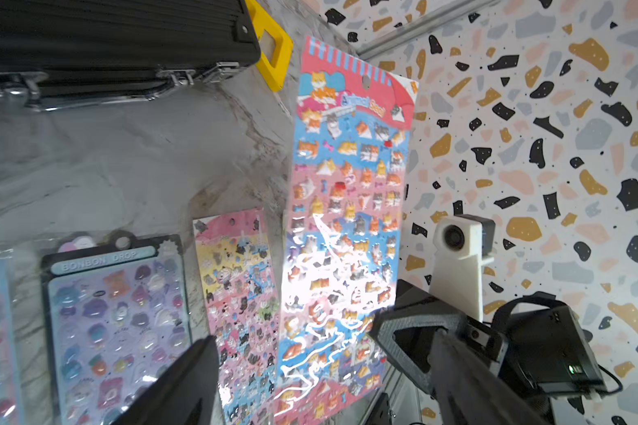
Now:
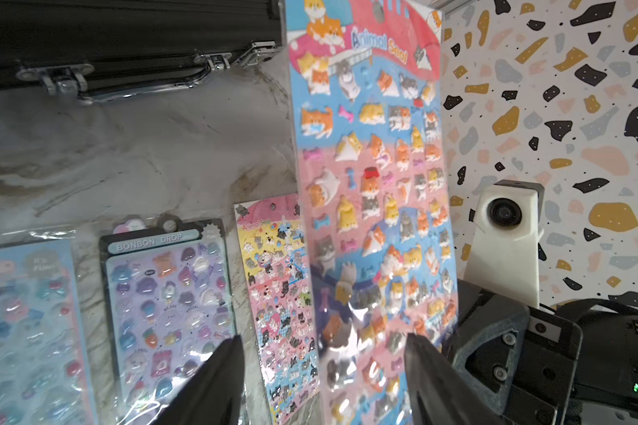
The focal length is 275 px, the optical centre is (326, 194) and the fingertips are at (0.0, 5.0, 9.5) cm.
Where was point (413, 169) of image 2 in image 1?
[374, 189]
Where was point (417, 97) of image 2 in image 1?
[388, 140]
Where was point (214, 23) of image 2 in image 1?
[180, 41]
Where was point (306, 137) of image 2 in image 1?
[299, 157]
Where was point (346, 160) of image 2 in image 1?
[323, 174]
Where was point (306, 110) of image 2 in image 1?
[301, 142]
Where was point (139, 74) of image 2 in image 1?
[94, 84]
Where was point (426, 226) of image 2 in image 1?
[376, 229]
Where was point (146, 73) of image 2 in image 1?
[102, 83]
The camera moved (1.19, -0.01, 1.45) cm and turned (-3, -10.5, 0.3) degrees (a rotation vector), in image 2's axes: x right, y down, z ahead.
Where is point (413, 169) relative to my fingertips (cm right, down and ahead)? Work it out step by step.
Same point in image 1: (374, 189)
Lens distortion: small
With the camera's turn undone = (374, 189) rotated by (3, 10.5, -0.3) degrees = (428, 174)
Disparity in x = 428 - 413 = 15 px
Pixels from centre = 428 - 326 = 102 px
Depth = (focal length * move right - pixels from centre * move ahead) / disparity = (275 * 1.19 - 102 * 1.45) / 15 = (327.25 - 147.9) / 15 = 179.35 / 15 = 12.0 cm
Right of the camera = (x - centre x) * depth / focal length = (413 - 326) * 12.0 / 275 = 3.8 cm
Down from the camera = (y - centre y) * depth / focal length = (169 - 194) * 12.0 / 275 = -1.1 cm
Offset = (right, down, depth) - fingertips = (3.8, -1.1, 12.0) - (0.0, 5.0, 9.5) = (3.8, -6.1, 2.5) cm
If I closed now, would that point be between the fingertips? no
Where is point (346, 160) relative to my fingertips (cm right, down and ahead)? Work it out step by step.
Same point in image 1: (323, 174)
Lens distortion: small
With the camera's turn undone = (323, 174) rotated by (3, 10.5, -0.3) degrees = (374, 159)
Disparity in x = 374 - 346 = 28 px
Pixels from centre = 374 - 326 = 48 px
Depth = (focal length * move right - pixels from centre * move ahead) / disparity = (275 * 1.19 - 48 * 1.45) / 28 = (327.25 - 69.6) / 28 = 257.65 / 28 = 9.2 cm
Right of the camera = (x - centre x) * depth / focal length = (346 - 326) * 9.2 / 275 = 0.7 cm
Down from the camera = (y - centre y) * depth / focal length = (160 - 194) * 9.2 / 275 = -1.1 cm
Offset = (right, down, depth) - fingertips = (0.7, -1.1, 9.2) - (0.0, 5.0, 9.5) = (0.7, -6.1, -0.3) cm
If I closed now, would that point be between the fingertips? no
